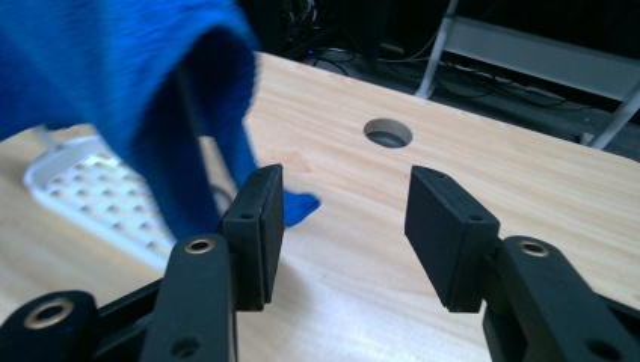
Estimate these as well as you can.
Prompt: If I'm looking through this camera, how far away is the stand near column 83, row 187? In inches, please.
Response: Roughly 9.5 in

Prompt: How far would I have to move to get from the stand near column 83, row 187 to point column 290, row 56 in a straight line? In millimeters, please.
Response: Roughly 1496 mm

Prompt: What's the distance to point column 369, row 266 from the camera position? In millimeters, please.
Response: Roughly 225 mm

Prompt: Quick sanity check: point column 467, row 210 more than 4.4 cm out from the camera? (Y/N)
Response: Y

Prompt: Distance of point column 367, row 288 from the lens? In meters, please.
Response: Roughly 0.213 m

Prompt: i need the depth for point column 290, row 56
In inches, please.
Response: Roughly 63.2 in

